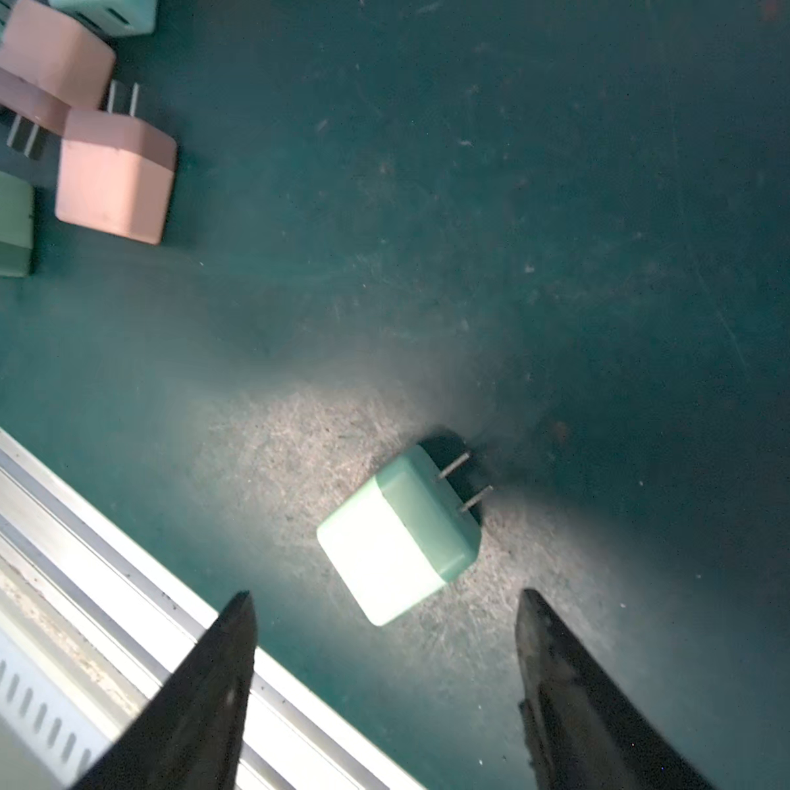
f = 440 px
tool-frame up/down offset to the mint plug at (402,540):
3 centimeters down
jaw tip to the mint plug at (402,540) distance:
6 centimeters
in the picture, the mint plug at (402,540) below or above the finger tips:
above
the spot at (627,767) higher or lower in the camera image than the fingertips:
lower
